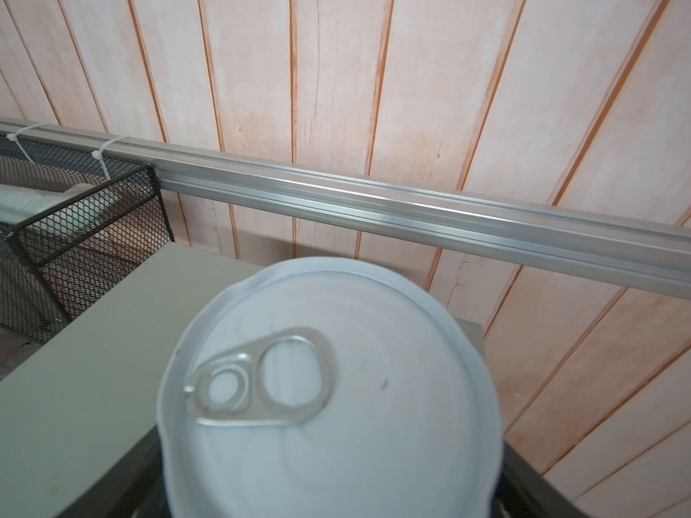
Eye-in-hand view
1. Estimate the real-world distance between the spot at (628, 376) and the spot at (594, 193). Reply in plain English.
roughly 18.8 centimeters
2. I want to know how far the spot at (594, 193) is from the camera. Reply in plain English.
About 22.4 centimeters from the camera.
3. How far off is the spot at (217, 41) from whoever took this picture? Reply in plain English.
21.8 centimeters.
